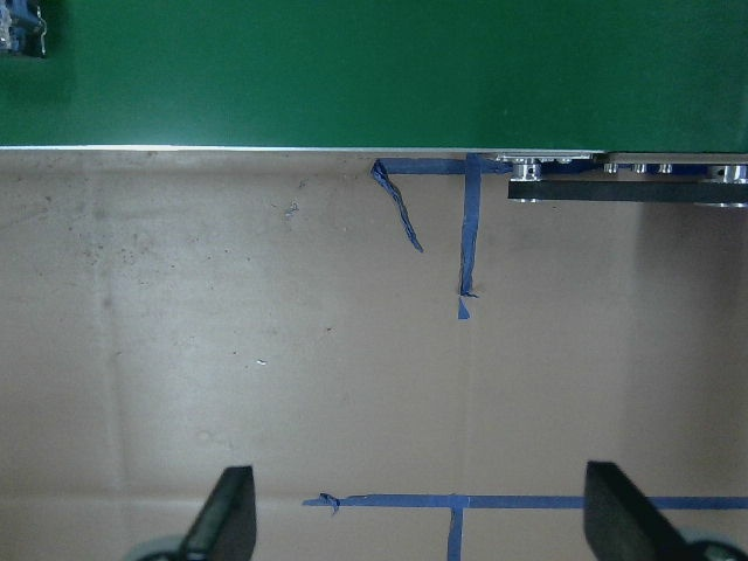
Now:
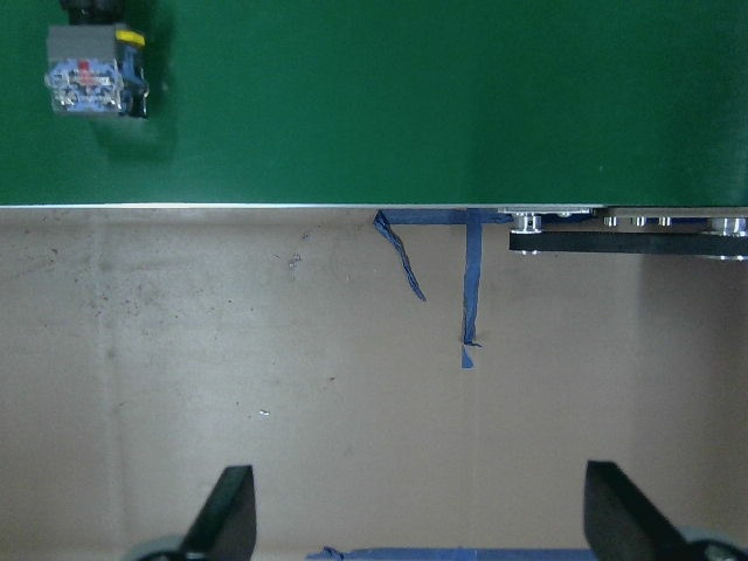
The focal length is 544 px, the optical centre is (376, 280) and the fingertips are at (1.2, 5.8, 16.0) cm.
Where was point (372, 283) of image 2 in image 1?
[369, 233]
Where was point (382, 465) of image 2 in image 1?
[378, 415]
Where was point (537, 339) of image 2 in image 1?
[534, 291]
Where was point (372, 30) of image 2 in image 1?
out of view
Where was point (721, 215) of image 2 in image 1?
[722, 162]
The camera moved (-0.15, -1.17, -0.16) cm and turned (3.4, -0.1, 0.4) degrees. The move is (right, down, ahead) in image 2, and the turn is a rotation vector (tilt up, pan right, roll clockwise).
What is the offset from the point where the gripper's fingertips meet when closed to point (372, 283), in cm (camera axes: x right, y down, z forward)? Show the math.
Same point in image 1: (369, 233)
Lens distortion: small
Without the rotation = (369, 233) rotated by (-3.4, 0.1, -0.4) degrees = (370, 265)
Shift in y = 265 - 283 = -18 px
Pixels from centre = 265 - 280 = -15 px
Depth = (focal length · move down - pixels from centre · move ahead) / shift = (544 · (-1.17) - (-15) · (-0.16)) / (-18) = (-636.48 - 2.4) / (-18) = -638.88 / (-18) = 35.5 cm
Right of the camera = (x - centre x) · depth / focal length = (372 - 376) · 35.5 / 544 = -0.3 cm
Down from the camera = (y - centre y) · depth / focal length = (283 - 280) · 35.5 / 544 = 0.2 cm
From the fingertips = (right, down, depth) - fingertips = (-0.3, 0.2, 35.5) - (1.2, 5.8, 16.0) = (-1.5, -5.6, 19.5) cm
Between the fingers? no
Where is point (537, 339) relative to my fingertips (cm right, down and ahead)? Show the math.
Same point in image 1: (534, 291)
Lens distortion: small
Without the rotation = (534, 291) rotated by (-3.4, 0.1, -0.4) degrees = (536, 322)
Shift in y = 322 - 339 = -17 px
Pixels from centre = 322 - 280 = 42 px
Depth = (focal length · move down - pixels from centre · move ahead) / shift = (544 · (-1.17) - 42 · (-0.16)) / (-17) = (-636.48 - (-6.72)) / (-17) = -629.76 / (-17) = 37.0 cm
Right of the camera = (x - centre x) · depth / focal length = (537 - 376) · 37.0 / 544 = 11.0 cm
Down from the camera = (y - centre y) · depth / focal length = (339 - 280) · 37.0 / 544 = 4.0 cm
From the fingertips = (right, down, depth) - fingertips = (11.0, 4.0, 37.0) - (1.2, 5.8, 16.0) = (9.8, -1.8, 21.0) cm
Between the fingers? no
